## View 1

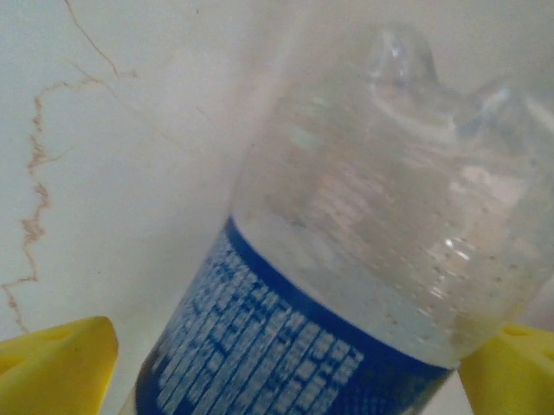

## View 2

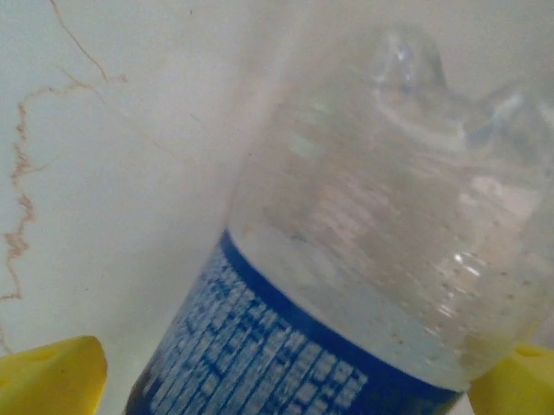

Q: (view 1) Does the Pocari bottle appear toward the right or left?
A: Right
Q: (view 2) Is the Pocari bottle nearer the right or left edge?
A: Right
